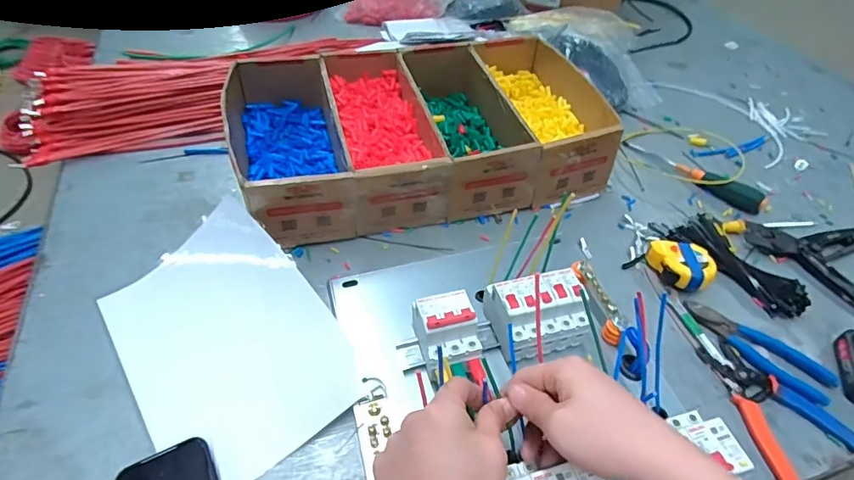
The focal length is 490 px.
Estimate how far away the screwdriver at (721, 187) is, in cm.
78.9
